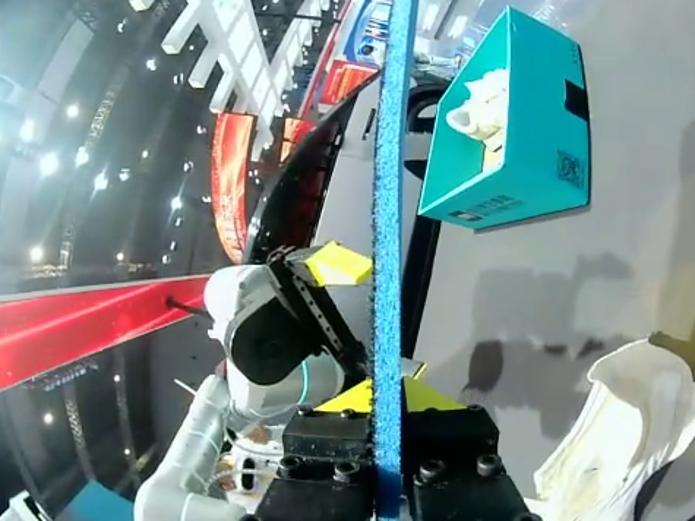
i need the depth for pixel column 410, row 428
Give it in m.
I'd estimate 0.07m.
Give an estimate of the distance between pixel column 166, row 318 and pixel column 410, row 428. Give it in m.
The distance is about 7.42m.
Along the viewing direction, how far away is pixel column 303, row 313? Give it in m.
Depth: 0.27m.
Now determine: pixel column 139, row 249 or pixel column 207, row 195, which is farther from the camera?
Pixel column 207, row 195 is more distant.
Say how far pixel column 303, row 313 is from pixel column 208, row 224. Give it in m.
~7.01m
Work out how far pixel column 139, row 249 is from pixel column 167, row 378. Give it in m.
Somewhere around 2.95m.
